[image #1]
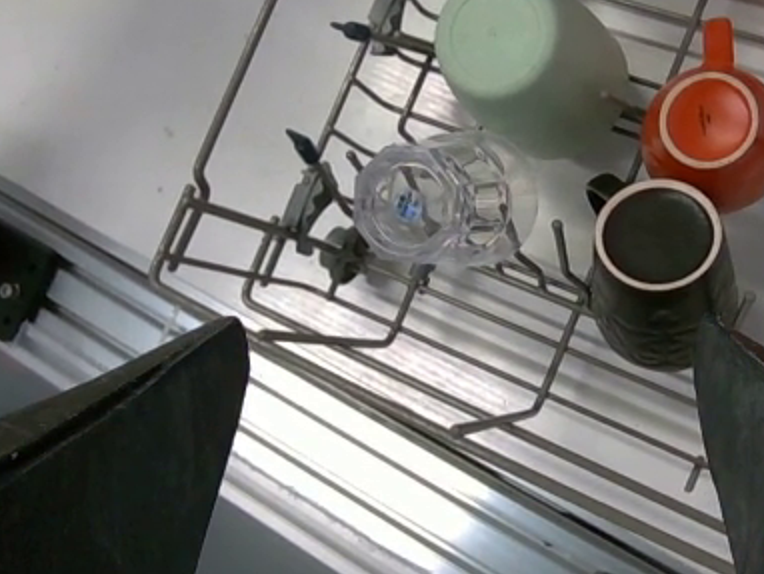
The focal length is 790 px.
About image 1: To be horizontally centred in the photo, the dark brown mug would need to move left.
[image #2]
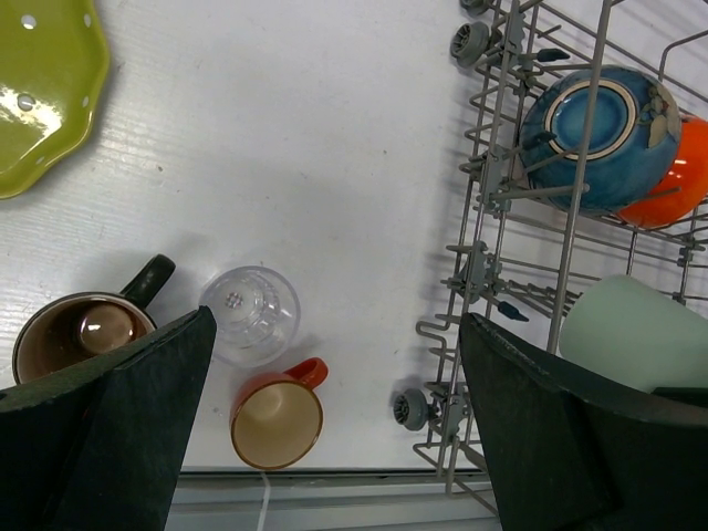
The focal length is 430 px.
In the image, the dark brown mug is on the left.
